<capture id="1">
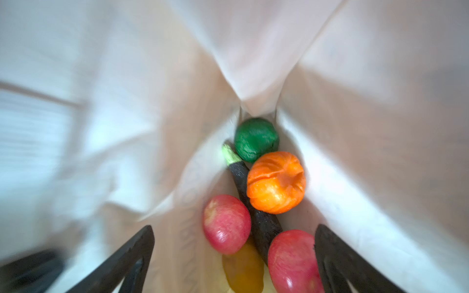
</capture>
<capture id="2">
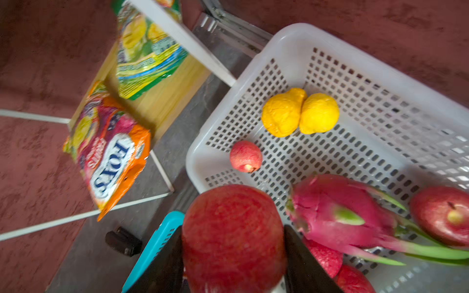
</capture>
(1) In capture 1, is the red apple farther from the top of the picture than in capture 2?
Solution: yes
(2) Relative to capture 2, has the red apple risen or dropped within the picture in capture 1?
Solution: dropped
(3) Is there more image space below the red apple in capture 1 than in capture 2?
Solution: no
